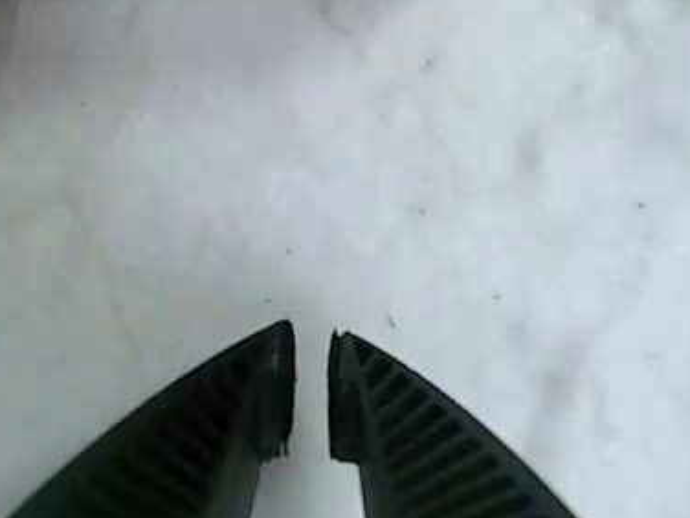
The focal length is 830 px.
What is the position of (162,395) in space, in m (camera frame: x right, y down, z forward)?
(-0.026, 0.019, 0.116)

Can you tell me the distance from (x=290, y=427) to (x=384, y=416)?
0.028m

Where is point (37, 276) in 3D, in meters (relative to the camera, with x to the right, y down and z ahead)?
(-0.055, 0.003, 0.149)

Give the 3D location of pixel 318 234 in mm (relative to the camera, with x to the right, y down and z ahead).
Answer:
(-5, -4, 148)

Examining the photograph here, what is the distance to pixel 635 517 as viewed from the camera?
0.141 meters

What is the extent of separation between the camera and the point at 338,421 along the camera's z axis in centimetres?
12.3

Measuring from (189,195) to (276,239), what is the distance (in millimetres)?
18

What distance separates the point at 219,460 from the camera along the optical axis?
0.107 metres

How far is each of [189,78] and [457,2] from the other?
0.166 ft

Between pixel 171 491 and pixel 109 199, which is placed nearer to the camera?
pixel 171 491

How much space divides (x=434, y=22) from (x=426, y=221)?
1.43 inches

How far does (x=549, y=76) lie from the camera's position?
0.149m

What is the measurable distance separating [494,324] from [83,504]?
0.077 meters

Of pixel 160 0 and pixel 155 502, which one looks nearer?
pixel 155 502

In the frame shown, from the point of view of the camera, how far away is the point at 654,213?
146 mm

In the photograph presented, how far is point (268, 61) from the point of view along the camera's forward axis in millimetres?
151

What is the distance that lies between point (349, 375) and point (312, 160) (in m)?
0.044

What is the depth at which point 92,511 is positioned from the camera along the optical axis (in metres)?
0.095

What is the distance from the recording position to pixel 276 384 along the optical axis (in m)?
0.125

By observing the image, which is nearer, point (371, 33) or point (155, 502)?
point (155, 502)

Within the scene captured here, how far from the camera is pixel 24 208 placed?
0.494 feet
